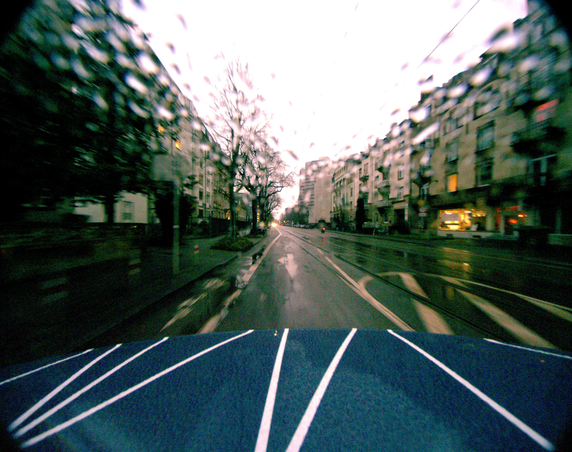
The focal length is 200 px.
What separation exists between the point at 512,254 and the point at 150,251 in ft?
69.0

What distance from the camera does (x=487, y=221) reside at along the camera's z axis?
61.3 ft

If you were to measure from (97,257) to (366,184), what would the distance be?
45.0 meters

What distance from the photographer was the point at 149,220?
19518 millimetres

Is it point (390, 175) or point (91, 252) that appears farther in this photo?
point (390, 175)

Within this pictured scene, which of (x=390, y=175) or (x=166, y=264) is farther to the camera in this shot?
(x=390, y=175)

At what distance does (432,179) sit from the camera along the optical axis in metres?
25.2

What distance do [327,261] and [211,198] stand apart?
3477 cm

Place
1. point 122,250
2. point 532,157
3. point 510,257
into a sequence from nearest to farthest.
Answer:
point 122,250 → point 510,257 → point 532,157

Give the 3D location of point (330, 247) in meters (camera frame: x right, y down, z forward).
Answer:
(3.04, 1.30, 13.94)

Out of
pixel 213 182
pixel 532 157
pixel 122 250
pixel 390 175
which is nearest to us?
pixel 122 250

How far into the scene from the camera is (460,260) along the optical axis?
9568 millimetres

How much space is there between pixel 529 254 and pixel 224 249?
58.8 feet

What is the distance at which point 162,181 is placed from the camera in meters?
5.78

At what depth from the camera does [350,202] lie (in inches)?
2055

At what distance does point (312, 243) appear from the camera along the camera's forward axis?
1614 cm

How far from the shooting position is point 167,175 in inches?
227

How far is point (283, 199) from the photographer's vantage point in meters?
50.4

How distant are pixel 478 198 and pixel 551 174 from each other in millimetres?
4962

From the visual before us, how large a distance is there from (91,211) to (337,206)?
5492 centimetres

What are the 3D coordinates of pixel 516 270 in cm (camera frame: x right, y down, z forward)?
(870, 159, 763)

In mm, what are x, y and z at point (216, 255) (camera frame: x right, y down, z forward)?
(-3721, 1432, 10560)

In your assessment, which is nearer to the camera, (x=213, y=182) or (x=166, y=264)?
(x=166, y=264)
